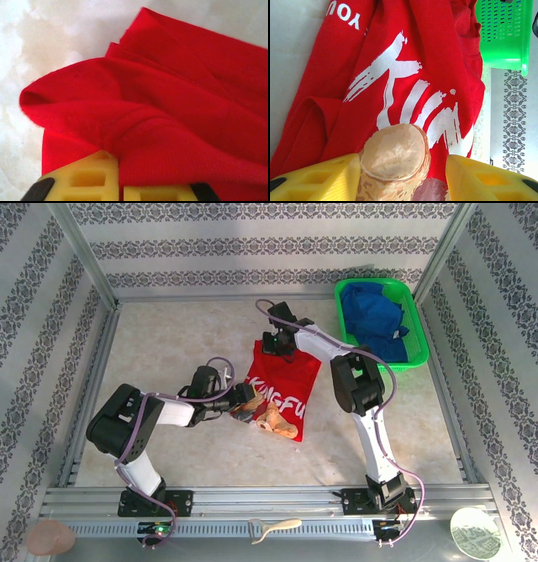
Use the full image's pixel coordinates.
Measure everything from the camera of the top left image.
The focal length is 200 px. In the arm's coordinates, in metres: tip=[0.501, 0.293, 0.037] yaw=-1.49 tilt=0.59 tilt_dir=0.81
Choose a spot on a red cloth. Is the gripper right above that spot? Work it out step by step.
Red cloth: pixel (160, 109)
Where the gripper would land: (136, 142)
Gap right in the picture ≈ 0.016 m
Gap up in the picture ≈ 0.021 m
Picture right, in the arm's axes = (cos(yaw), sin(yaw)) = (cos(-1.49), sin(-1.49)) = (0.081, -0.997)
Picture up, in the arm's axes = (-sin(yaw), cos(yaw)) = (0.997, 0.081)
Move = gap right × picture right + gap up × picture up = 0.016 × (0.081, -0.997) + 0.021 × (0.997, 0.081) = (0.022, -0.014) m
Target = tip + move = (0.501, 0.293) + (0.022, -0.014) = (0.523, 0.279) m
Length of the move = √(0.022² + (-0.014)²) = 0.026 m
Lined up (within 0.02 m)? 0.026 ≥ 0.02, so no
